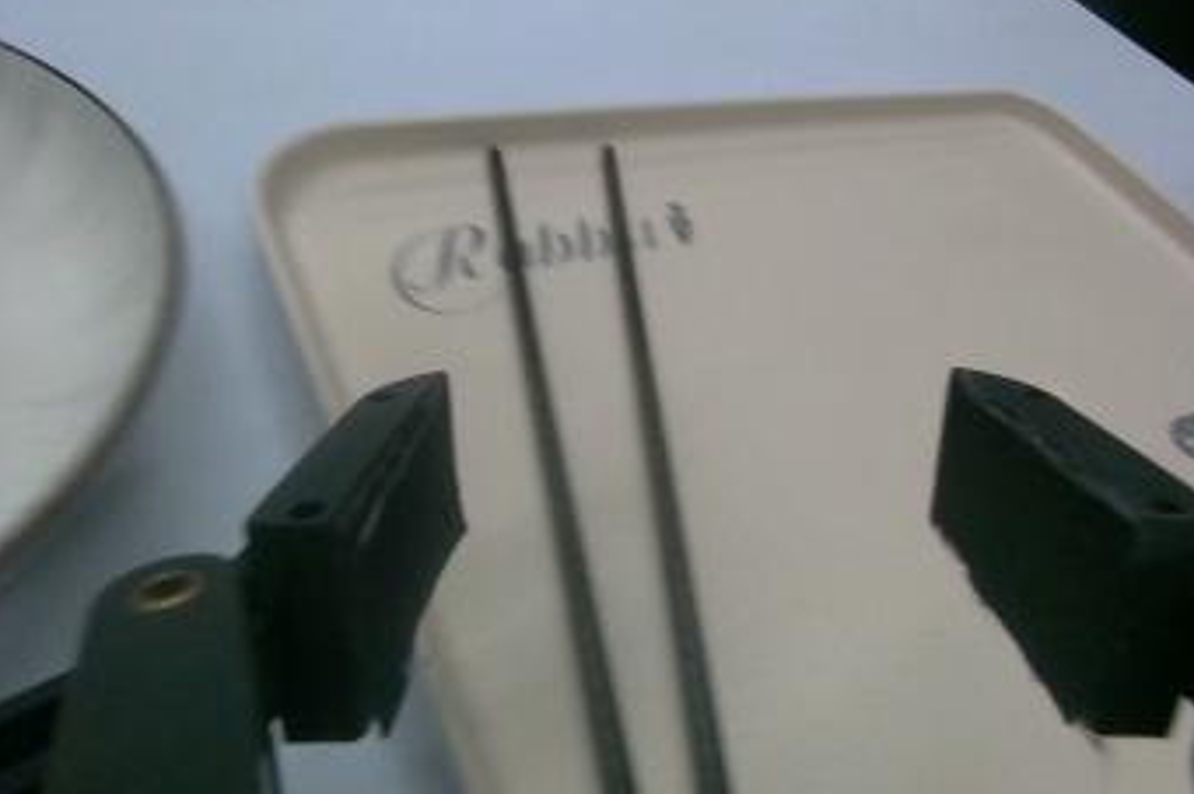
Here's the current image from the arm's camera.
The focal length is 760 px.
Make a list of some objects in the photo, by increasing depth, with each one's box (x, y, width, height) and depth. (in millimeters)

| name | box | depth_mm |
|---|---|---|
| dark thin stick | [490, 147, 144, 647] | 155 |
| dark thin stick | [602, 147, 130, 647] | 160 |

